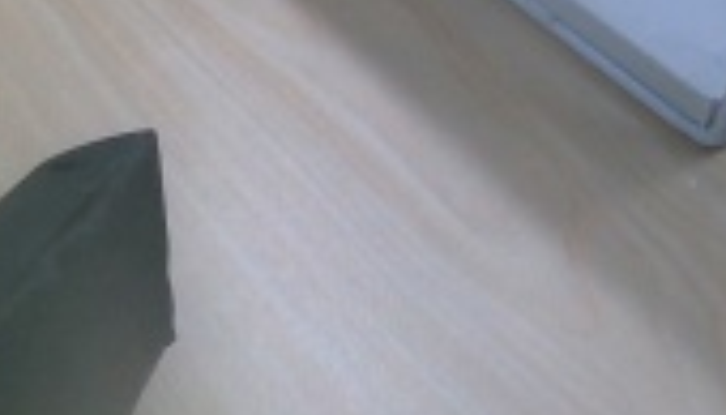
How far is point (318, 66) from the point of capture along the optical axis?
9.49 inches

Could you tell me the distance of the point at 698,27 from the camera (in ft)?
0.744

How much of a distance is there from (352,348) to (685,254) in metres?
0.077

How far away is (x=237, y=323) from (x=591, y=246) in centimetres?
7.9

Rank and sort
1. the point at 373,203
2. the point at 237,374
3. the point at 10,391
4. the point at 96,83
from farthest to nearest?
the point at 96,83 → the point at 373,203 → the point at 237,374 → the point at 10,391

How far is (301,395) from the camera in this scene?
19.0cm

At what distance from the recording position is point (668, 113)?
0.733ft

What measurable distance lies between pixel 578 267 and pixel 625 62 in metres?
0.057

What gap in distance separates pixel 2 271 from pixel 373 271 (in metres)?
0.134

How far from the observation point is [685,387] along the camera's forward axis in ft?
0.617

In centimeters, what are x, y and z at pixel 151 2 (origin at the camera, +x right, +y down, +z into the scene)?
(-5.7, -5.7, 25.6)

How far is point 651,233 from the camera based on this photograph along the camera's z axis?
209 mm

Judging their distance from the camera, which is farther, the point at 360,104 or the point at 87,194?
the point at 360,104

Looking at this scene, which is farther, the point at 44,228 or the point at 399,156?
the point at 399,156

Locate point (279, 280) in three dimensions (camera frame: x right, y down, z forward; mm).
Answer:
(-17, 15, 205)

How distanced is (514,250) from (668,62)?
2.37 inches

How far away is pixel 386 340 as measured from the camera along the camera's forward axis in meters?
0.196

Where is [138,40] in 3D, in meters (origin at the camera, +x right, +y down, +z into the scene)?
(-0.059, -0.044, 0.248)

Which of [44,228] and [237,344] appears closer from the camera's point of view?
[44,228]

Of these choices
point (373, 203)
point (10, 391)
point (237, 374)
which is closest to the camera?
point (10, 391)

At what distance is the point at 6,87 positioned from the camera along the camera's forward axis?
0.784 ft

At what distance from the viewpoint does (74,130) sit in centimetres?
23.0

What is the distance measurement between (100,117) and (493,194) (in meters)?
0.098
